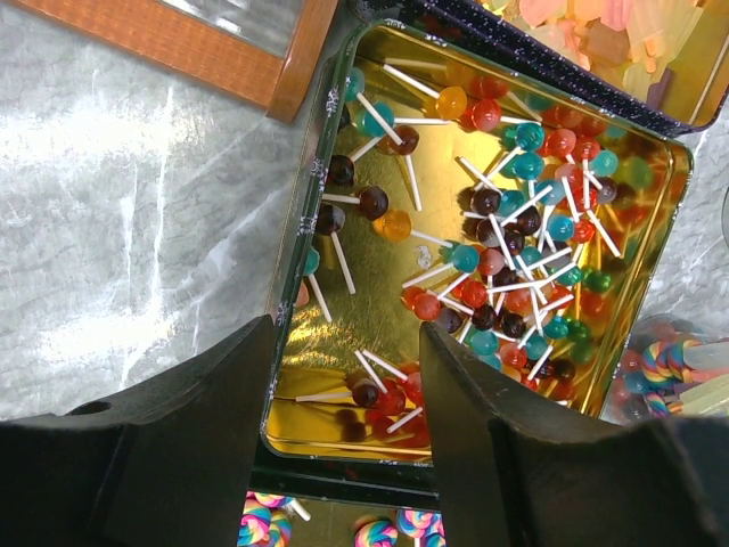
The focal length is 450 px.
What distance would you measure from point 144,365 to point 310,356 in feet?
0.257

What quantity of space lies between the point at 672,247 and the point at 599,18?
0.499 feet

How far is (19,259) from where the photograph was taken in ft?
0.603

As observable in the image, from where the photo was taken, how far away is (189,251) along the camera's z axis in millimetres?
202

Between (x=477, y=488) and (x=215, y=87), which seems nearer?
(x=477, y=488)

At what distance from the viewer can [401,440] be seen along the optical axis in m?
0.217

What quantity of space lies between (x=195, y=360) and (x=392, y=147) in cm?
13.5

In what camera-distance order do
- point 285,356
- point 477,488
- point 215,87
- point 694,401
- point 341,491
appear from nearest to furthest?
point 477,488 → point 215,87 → point 341,491 → point 285,356 → point 694,401

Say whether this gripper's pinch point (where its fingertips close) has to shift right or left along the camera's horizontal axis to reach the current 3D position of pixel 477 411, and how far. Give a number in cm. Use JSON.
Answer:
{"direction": "right", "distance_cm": 2.6}

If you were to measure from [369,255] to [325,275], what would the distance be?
24 millimetres

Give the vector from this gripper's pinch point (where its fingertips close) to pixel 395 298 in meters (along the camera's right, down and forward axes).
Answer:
(0.023, -0.007, 0.082)

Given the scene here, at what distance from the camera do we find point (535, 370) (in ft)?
0.821

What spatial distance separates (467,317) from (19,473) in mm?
214

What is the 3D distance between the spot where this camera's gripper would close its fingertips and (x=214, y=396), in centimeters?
6.2

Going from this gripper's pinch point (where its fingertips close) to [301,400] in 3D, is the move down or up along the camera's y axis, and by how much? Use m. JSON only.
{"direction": "down", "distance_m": 0.045}

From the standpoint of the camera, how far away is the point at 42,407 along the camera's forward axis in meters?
0.200

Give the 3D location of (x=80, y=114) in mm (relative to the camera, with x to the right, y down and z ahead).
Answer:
(-114, -65, 178)

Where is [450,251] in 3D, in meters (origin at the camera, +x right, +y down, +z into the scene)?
(0.046, -0.013, 0.233)

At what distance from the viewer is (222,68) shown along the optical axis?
0.166 m

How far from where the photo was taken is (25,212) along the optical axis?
0.181 meters

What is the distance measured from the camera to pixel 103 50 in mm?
175

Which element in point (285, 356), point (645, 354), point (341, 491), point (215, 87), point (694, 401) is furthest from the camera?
point (645, 354)

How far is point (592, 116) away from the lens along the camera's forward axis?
0.669 feet

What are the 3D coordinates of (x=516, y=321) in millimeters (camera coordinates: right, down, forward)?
(84, 25, 244)

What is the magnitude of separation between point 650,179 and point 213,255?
0.216 metres

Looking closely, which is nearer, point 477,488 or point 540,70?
point 477,488

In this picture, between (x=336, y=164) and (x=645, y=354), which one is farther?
(x=645, y=354)
